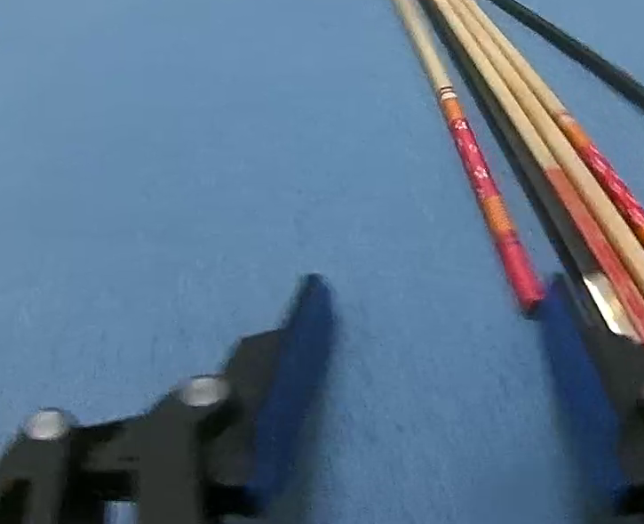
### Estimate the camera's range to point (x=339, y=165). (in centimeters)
16.4

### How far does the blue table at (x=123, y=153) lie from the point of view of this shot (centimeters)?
18.4

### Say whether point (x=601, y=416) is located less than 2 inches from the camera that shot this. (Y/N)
N

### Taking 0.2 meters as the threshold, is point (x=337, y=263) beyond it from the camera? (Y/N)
N

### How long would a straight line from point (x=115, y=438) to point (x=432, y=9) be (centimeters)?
21.5

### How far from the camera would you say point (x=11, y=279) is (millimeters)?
152

